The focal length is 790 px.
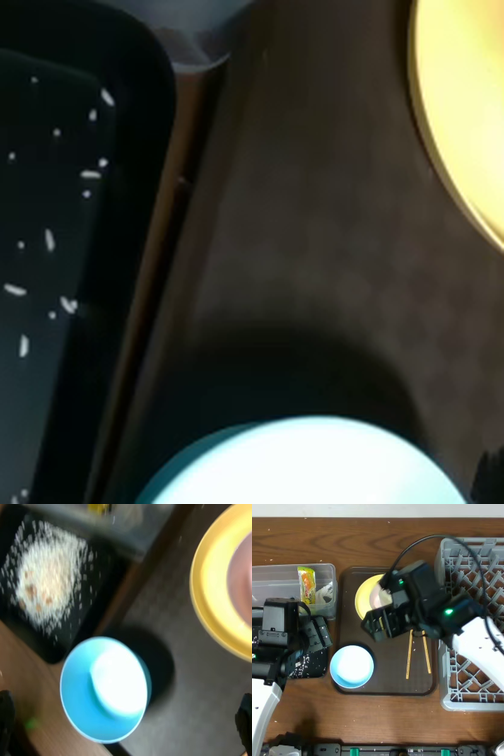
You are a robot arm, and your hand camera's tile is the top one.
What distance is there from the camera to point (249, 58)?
27.3cm

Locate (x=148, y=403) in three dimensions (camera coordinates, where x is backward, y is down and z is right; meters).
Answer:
(-0.260, 0.050, -0.035)

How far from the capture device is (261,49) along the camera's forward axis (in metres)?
0.275

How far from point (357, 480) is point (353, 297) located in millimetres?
62

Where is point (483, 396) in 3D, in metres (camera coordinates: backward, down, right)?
(-0.304, 0.053, 0.083)

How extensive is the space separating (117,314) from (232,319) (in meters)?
0.042

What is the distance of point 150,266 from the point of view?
26.0 centimetres

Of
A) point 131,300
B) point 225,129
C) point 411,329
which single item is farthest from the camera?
point 411,329

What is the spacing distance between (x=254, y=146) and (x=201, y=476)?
11.3 centimetres

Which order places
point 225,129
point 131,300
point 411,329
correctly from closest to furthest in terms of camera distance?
point 131,300 → point 225,129 → point 411,329

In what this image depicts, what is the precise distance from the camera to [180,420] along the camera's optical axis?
0.865 ft

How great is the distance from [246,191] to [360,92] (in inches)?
2.24

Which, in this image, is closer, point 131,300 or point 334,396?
point 131,300

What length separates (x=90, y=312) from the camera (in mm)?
253

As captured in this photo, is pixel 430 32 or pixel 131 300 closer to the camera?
pixel 131 300

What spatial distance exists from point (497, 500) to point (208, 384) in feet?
0.573

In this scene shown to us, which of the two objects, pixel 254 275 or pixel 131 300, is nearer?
pixel 131 300

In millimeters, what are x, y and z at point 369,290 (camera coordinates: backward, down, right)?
(-289, 13, 41)

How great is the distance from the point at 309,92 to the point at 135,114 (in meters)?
0.065

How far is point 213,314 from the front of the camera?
0.879 feet

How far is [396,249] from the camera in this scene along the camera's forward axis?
11.53 inches

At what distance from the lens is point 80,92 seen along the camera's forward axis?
0.254 m

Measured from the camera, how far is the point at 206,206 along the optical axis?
0.267 meters
